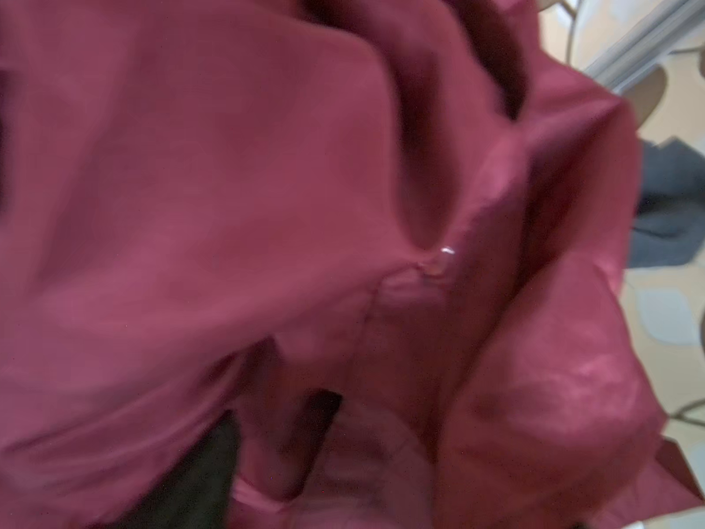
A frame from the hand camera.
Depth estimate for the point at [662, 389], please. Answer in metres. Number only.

0.344

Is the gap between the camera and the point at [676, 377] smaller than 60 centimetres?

yes

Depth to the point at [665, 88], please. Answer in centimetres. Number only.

36.1

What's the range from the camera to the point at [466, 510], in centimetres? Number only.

7.7

